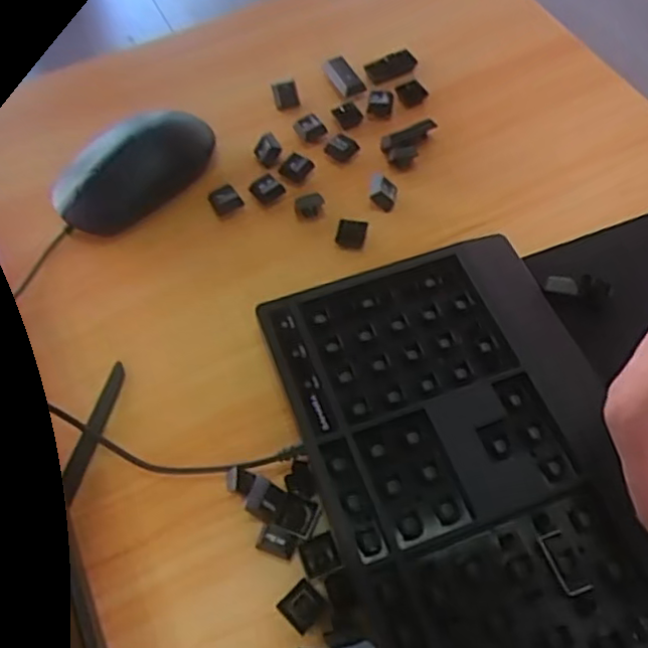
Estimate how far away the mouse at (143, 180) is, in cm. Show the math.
Endpoints: (63, 221), (204, 120)
Physical span ≈ 11.3 cm
Span in pixels = √((204 − 63)² + (221 − 120)²) = 173 px
Focal length ≈ 660 px
Depth = focal length × physical span ÷ span in pixels = 660 × 11.3 ÷ 173 = 43.1 cm
